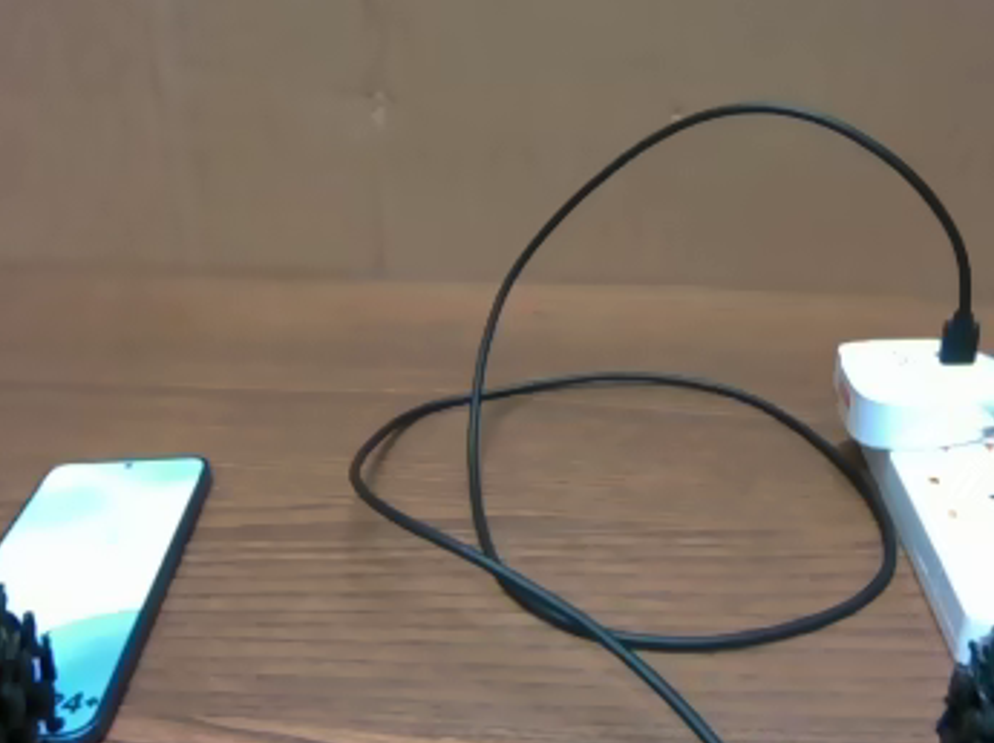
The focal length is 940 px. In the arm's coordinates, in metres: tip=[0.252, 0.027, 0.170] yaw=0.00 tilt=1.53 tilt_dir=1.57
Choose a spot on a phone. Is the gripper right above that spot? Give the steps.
Phone: at (87, 554)
Going straight down, the gripper lands: below the picture
Offset right in the picture ≈ -0.182 m
Offset up in the picture ≈ 0.224 m
Picture right, in the arm's axes = (cos(yaw), sin(yaw)) = (cos(0.00), sin(0.00)) = (1.000, 0.000)
Picture up, in the arm's axes = (-sin(yaw), cos(yaw)) = (0.000, 1.000)
Move = offset right · picture right + offset up · picture up = -0.182 · (1.000, 0.000) + 0.224 · (0.000, 1.000) = (-0.182, 0.224) m
New position = tip + move = (0.252, 0.027) + (-0.182, 0.224) = (0.070, 0.251) m
Distance to move = √((-0.182)² + 0.224²) = 0.289 m
Lined up (within 0.02 m)? 0.289 ≥ 0.02, so no
